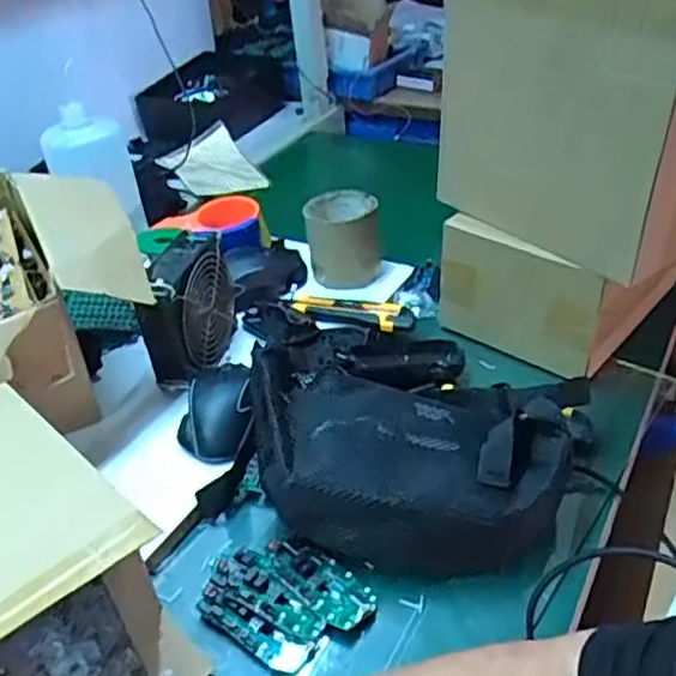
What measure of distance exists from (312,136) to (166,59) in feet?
1.117

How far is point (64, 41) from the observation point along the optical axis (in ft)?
3.979

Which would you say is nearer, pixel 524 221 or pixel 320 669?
pixel 320 669

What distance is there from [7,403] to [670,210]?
0.526 metres

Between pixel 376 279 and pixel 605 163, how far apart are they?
278 millimetres

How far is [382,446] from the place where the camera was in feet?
1.860

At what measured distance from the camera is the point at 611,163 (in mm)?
682

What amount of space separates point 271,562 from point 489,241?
0.350m

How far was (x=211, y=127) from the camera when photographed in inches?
49.28

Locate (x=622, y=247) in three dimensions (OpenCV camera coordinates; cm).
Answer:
(33.9, -10.8, 86.3)

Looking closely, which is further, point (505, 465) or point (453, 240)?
point (453, 240)

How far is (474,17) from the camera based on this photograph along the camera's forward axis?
0.602 meters

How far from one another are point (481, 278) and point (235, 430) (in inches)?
11.14

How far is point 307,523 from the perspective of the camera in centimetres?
53.8

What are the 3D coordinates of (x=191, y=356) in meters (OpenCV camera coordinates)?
(-0.142, 0.018, 0.699)

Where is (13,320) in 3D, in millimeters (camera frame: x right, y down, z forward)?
(-249, -13, 558)

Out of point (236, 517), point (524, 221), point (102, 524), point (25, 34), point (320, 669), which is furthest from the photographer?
point (25, 34)

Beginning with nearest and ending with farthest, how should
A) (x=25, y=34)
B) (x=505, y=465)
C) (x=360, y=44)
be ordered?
(x=505, y=465), (x=25, y=34), (x=360, y=44)

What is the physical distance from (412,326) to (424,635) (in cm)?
33.5

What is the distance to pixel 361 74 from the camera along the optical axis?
144.5cm

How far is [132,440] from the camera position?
2.221ft

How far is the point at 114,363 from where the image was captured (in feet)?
2.527

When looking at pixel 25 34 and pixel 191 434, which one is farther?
pixel 25 34
